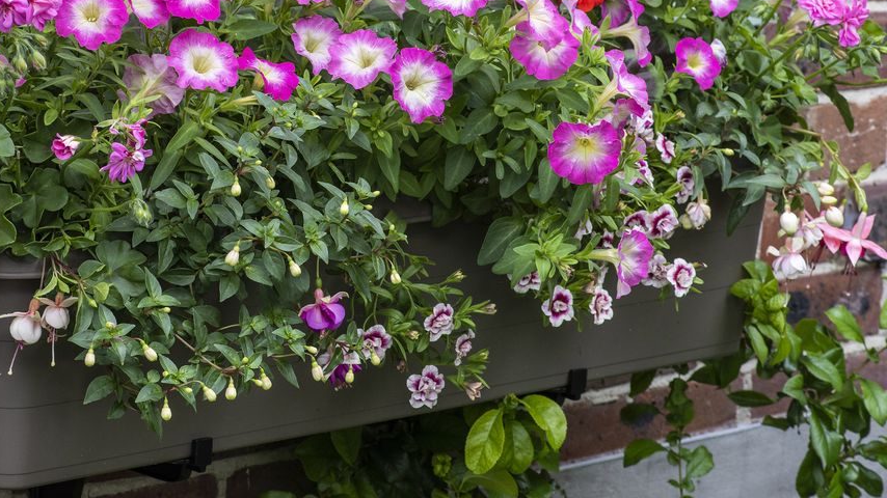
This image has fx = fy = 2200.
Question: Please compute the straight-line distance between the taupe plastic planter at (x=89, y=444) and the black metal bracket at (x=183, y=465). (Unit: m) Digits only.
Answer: 0.11

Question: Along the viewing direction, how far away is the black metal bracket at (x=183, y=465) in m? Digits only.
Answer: 1.86

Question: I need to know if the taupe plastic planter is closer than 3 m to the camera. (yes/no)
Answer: yes

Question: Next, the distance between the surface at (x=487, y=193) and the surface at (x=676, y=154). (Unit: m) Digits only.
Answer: 0.18

